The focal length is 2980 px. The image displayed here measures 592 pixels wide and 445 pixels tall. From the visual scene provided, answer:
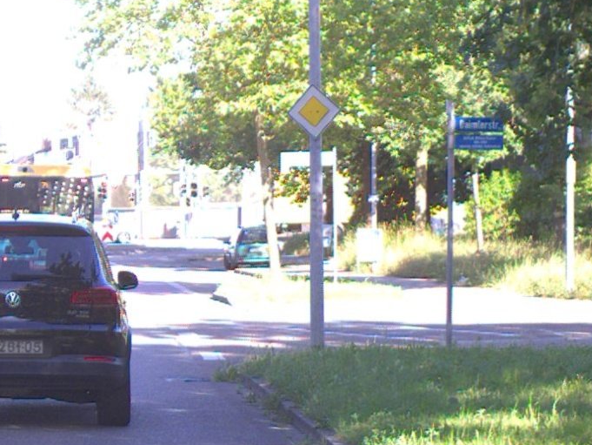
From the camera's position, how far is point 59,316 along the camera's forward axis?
2218cm

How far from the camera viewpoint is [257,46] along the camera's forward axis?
199 feet

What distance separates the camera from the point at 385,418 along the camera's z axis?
21116 mm

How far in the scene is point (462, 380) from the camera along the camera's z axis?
2565 centimetres

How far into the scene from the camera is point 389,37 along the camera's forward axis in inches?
2500

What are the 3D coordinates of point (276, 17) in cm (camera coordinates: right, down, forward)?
(-40, -410, 6041)

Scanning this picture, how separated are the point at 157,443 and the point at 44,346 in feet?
4.06

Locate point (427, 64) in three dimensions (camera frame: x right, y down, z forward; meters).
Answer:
(2.74, -3.27, 62.78)

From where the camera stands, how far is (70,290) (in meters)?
22.2

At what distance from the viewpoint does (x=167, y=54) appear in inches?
2410

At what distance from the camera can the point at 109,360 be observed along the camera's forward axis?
21.9 metres

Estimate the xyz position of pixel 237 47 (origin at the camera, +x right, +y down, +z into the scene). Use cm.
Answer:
(-124, -371, 6374)

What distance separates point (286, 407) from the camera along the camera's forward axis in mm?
26145
